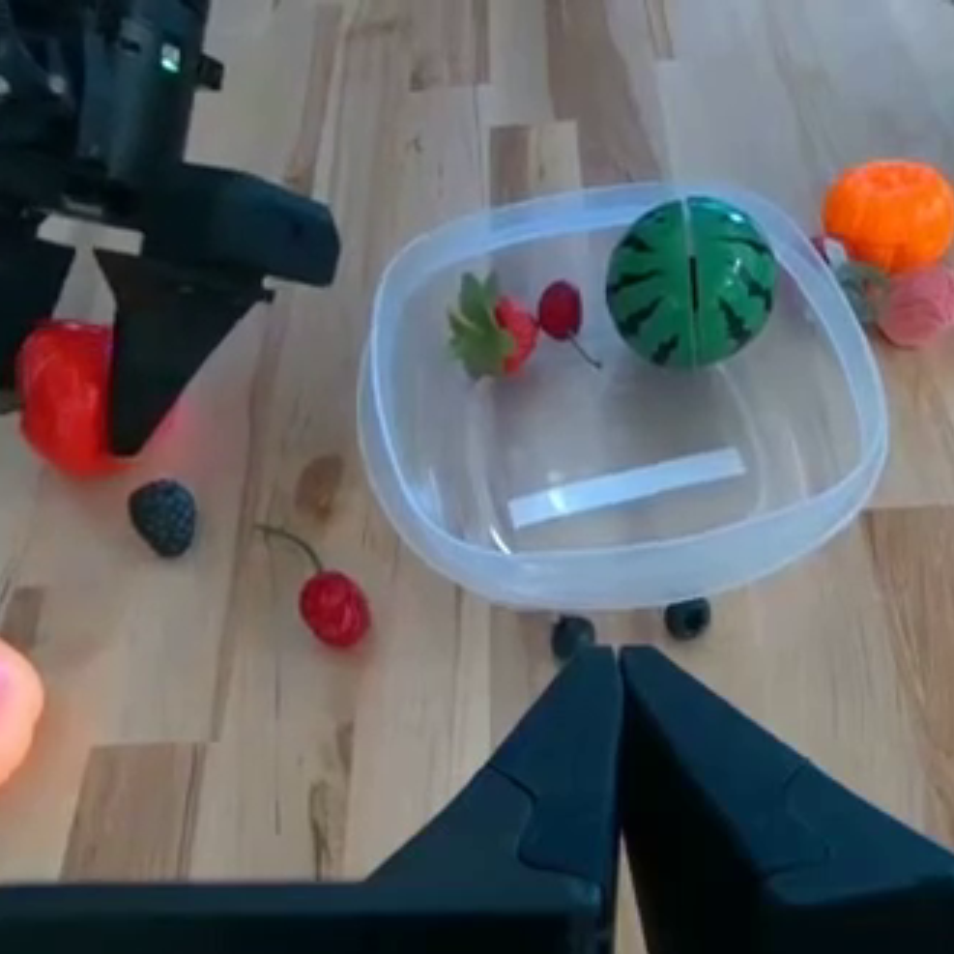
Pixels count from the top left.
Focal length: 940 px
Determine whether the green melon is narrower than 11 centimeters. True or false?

True

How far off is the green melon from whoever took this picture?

The green melon is at a depth of 33.3 centimeters.

